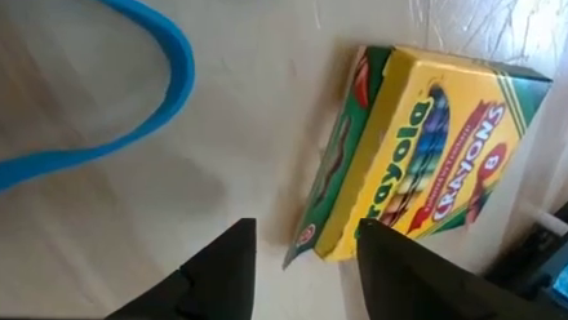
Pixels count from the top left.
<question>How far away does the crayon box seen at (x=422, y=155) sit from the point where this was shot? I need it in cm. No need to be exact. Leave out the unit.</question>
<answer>14</answer>
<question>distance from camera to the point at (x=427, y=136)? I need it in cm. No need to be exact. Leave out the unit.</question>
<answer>13</answer>
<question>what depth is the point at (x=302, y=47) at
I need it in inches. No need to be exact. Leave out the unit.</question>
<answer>4</answer>
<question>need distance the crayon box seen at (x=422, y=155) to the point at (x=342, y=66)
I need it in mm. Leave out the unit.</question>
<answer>47</answer>
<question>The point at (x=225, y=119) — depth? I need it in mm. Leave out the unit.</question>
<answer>96</answer>
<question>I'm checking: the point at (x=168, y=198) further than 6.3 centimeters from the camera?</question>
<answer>Yes.</answer>
